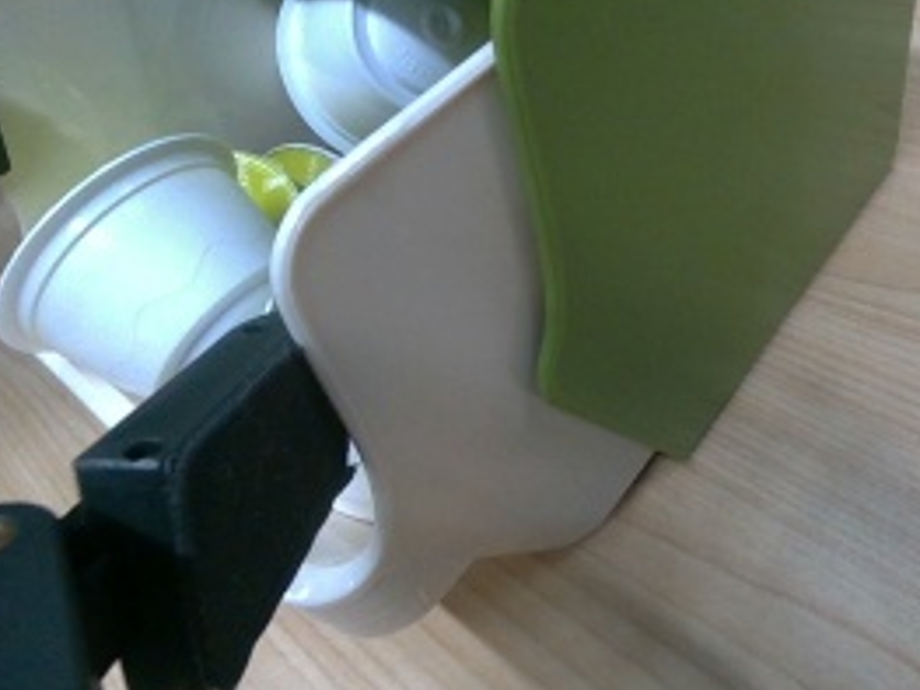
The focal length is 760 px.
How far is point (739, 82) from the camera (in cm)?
13.2
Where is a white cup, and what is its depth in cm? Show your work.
Location: (138, 271)
Edge pixels: (28, 350), (244, 195)
Size in the image = √((244 - 28)² + (350 - 195)²) = 266 px
Real size ≈ 5.6 cm
Depth = focal length · real size / size in the image = 760 · 5.6 / 266 = 16.0 cm
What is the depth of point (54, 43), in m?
0.164
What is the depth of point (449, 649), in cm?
16.2
